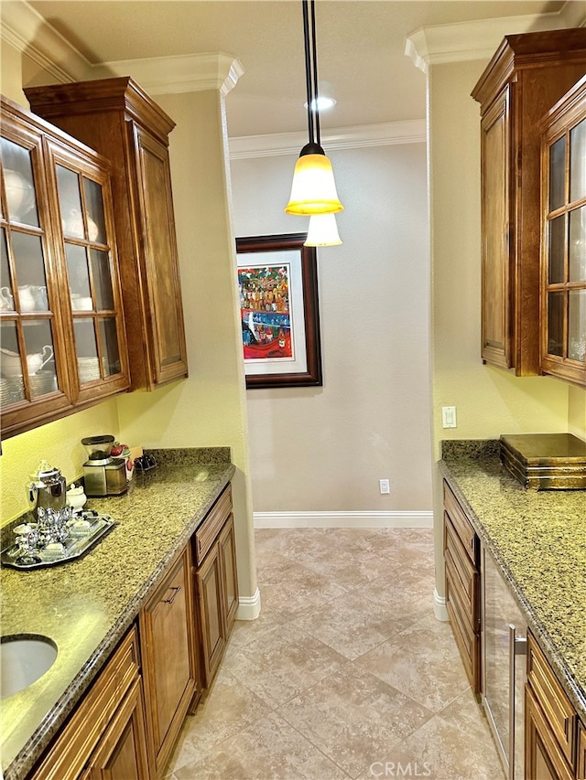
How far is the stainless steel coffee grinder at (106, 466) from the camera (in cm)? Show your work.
Edge pixels: (105, 434), (105, 497)
True size ≈ 26.9 cm
Apparent size = 497 - 434 = 63 px
Focal length ≈ 530 px
Distance = focal length × true size / apparent size = 530 × 26.9 / 63 = 226.3 cm
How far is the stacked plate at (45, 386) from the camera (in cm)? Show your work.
Edge pixels: (29, 384), (57, 384)
True size ≈ 8.5 cm
Apparent size = 57 - 29 = 28 px
Distance = focal length × true size / apparent size = 530 × 8.5 / 28 = 160.9 cm
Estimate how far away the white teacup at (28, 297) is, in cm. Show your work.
Edge pixels: (25, 284), (29, 312)
True size ≈ 8.2 cm
Apparent size = √((29 - 25)² + (312 - 284)²) = 28 px
Distance = focal length × true size / apparent size = 530 × 8.2 / 28 = 155.2 cm
